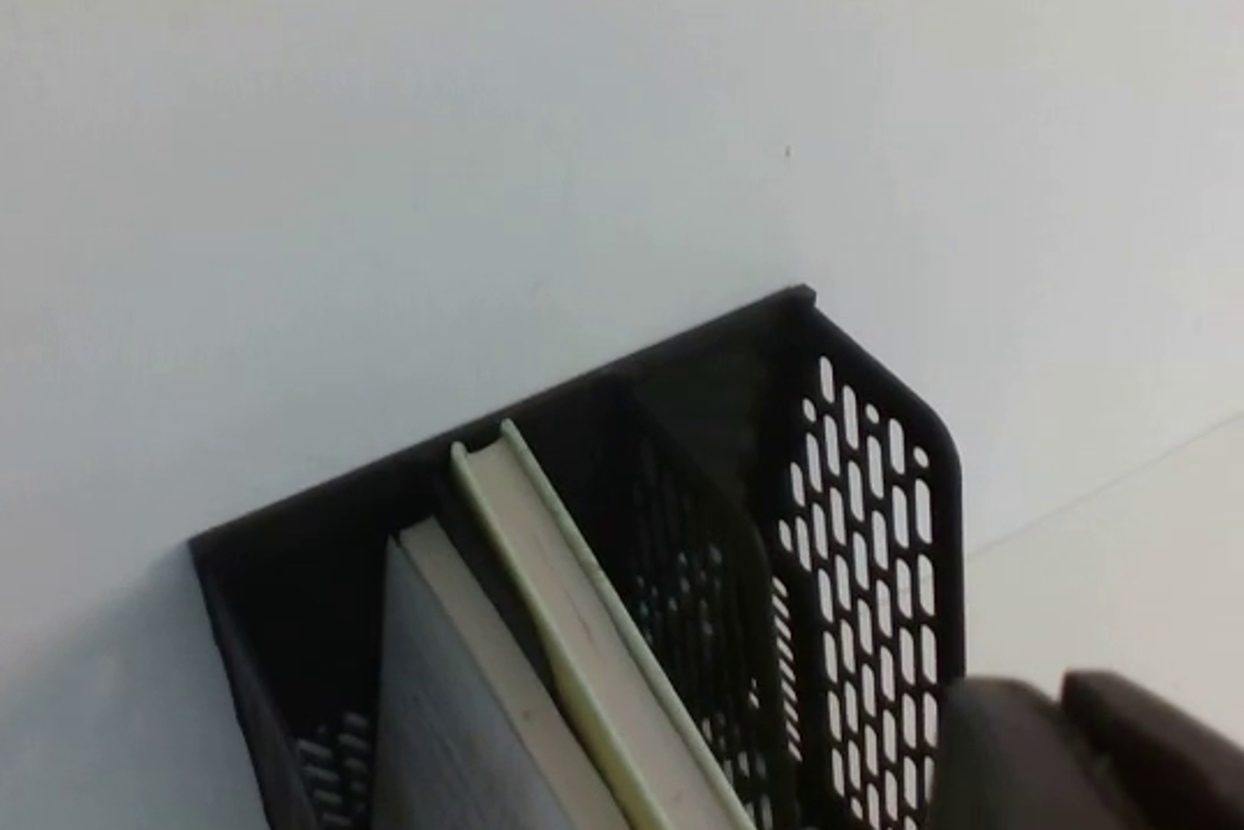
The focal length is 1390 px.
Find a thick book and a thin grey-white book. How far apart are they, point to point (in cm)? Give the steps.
Thick book: pixel (606, 687), depth ≈ 41.6 cm
Thin grey-white book: pixel (470, 780), depth ≈ 47.4 cm
Gap across the image ≈ 5.9 cm
Depth gap = 47.4 - 41.6 = 5.8 cm
Distance = √(gap across the image² + depth gap²) = √(5.9² + 5.8²) = 8.3 cm
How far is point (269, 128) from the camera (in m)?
0.35
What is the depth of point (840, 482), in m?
0.55
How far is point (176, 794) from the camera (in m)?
0.53
